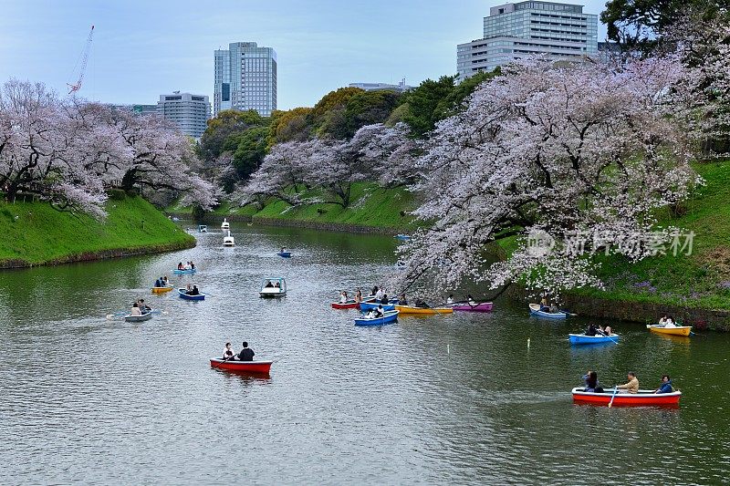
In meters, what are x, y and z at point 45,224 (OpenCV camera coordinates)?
(-30.23, -1.73, 67.81)

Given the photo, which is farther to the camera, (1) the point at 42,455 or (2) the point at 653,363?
(2) the point at 653,363

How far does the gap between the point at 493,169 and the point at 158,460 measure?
26.8 m

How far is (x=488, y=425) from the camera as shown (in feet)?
80.2

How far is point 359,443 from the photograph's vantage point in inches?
899

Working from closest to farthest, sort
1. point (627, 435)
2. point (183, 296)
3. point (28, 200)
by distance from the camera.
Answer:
point (627, 435) → point (183, 296) → point (28, 200)

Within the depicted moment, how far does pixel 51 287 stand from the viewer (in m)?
51.3

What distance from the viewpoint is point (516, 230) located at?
45.8 metres

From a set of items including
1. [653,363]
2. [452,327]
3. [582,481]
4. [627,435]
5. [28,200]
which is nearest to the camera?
[582,481]

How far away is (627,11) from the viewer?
6881 cm

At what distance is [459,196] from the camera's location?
1661 inches

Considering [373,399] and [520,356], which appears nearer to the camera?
[373,399]

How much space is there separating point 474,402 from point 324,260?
156ft

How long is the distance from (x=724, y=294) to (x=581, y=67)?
24.6 meters

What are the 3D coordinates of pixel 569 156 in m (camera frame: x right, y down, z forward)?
(11.89, -5.03, 41.66)

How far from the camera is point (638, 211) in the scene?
40250 millimetres

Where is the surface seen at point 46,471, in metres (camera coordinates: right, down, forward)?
(-9.05, 6.51, 20.41)

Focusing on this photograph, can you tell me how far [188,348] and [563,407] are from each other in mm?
18126

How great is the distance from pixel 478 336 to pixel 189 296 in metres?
21.2

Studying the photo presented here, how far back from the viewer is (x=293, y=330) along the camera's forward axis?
39.5 meters

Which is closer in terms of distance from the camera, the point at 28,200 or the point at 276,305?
the point at 276,305

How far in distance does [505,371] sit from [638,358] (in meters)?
6.92

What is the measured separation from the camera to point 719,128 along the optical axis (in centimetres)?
5156
